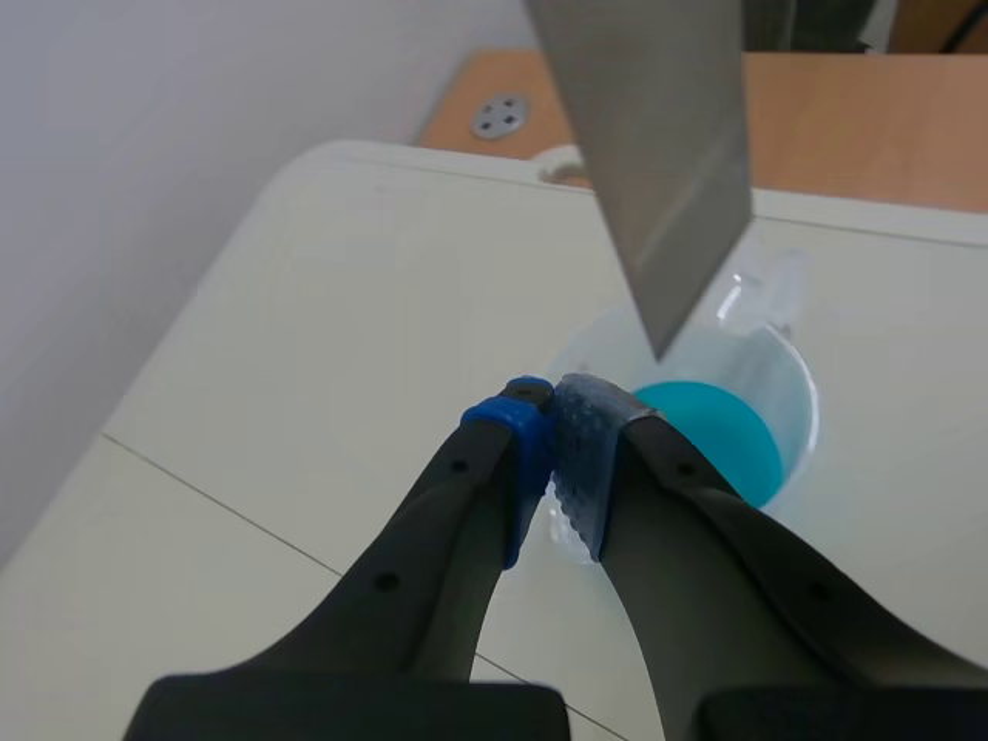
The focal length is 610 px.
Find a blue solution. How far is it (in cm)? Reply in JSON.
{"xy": [712, 417], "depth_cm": 26.1}
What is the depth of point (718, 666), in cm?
7.2
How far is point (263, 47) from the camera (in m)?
0.602
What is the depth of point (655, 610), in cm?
9.0
